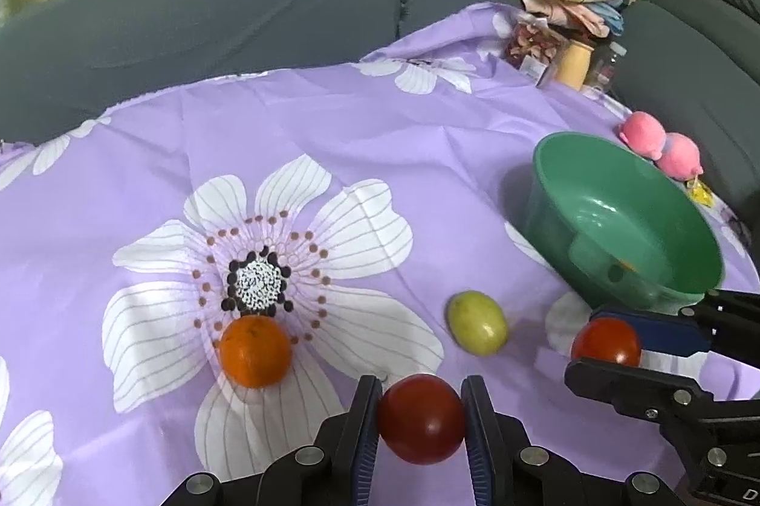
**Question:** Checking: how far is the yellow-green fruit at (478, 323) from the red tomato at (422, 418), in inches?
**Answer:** From the yellow-green fruit at (478, 323) to the red tomato at (422, 418) it is 5.2 in.

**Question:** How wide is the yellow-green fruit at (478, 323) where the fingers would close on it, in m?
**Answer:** A gripper closing on the yellow-green fruit at (478, 323) needs an opening of about 0.036 m.

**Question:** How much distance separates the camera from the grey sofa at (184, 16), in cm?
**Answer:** The grey sofa at (184, 16) is at a depth of 32.9 cm.

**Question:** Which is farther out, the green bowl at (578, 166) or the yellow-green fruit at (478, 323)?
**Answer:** Checking the green bowl at (578, 166) against the yellow-green fruit at (478, 323), the farther from the camera turns out to be the green bowl.

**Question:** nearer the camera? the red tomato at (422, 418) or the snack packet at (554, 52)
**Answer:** Of the red tomato at (422, 418) and the snack packet at (554, 52), the one in front from the camera's view is the red tomato.

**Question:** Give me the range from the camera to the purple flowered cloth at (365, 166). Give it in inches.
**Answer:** In this image, the depth of the purple flowered cloth at (365, 166) is roughly 12.3 in.

